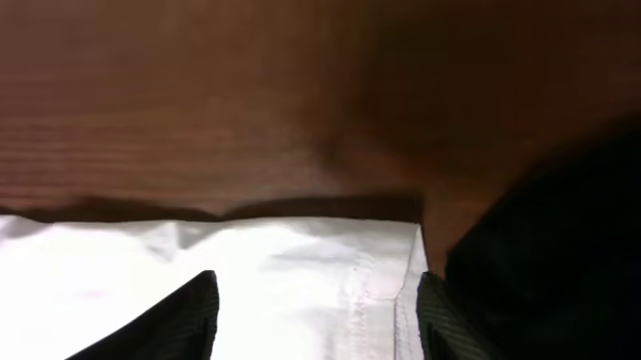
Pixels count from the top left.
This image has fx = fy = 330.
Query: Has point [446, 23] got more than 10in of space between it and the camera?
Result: no
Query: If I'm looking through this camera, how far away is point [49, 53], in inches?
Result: 6.5in, roughly.
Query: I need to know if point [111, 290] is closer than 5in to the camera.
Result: no
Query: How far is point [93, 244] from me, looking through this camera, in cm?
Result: I'd say 16.1cm.
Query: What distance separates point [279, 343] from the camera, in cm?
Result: It's about 16.2cm away.
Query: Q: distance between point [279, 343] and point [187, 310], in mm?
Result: It comes to 103mm.
